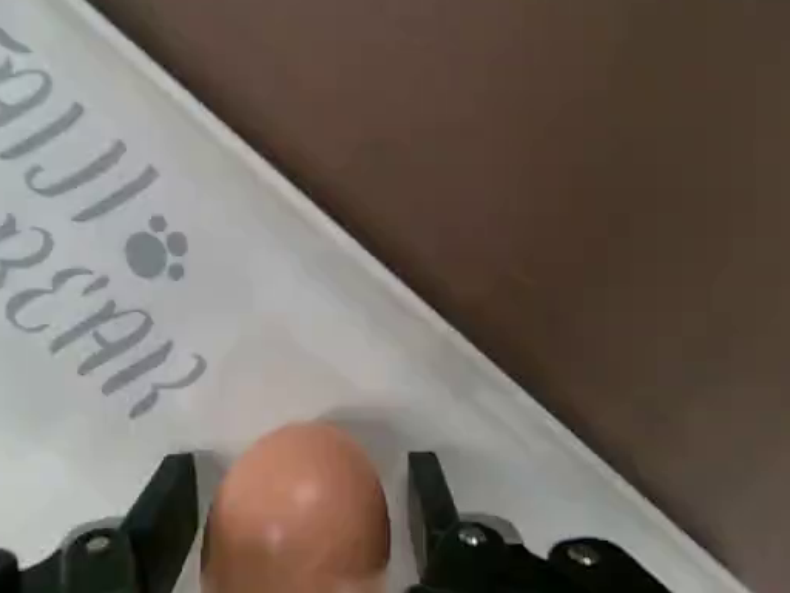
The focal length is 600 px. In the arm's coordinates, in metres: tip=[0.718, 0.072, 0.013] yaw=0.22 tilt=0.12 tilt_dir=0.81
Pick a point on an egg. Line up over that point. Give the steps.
Egg: pixel (297, 516)
Where the gripper would land: (305, 474)
Gap right in the image ≈ -0.003 m
Gap up in the image ≈ 0.004 m
Image right, in the arm's axes = (cos(yaw), sin(yaw)) = (cos(0.22), sin(0.22)) = (0.976, 0.218)
Image up, in the arm's axes = (-sin(yaw), cos(yaw)) = (-0.218, 0.976)
Move = gap right × image right + gap up × image up = -0.003 × (0.976, 0.218) + 0.004 × (-0.218, 0.976) = (-0.004, 0.003) m
Target = tip + move = (0.718, 0.072) + (-0.004, 0.003) = (0.714, 0.075) m
Length of the move = √((-0.004)² + 0.003²) = 0.005 m
Already lined up (within 0.02 m)? 0.005 < 0.02, so yes
